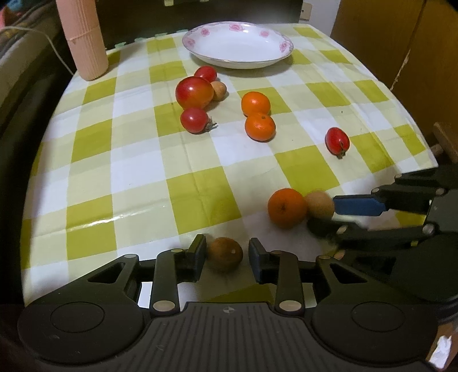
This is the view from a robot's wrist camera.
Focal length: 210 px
How far away from the viewer does the white floral plate sit? Answer: about 12.5 in
What width must the gripper clear to close on the brown round fruit at (225,253)? Answer: about 1.0 in
Let me know the depth of the brown round fruit at (225,253). Answer: about 5.8 in
Depth of the tomato at (193,92) from the viewer? Answer: about 8.4 in
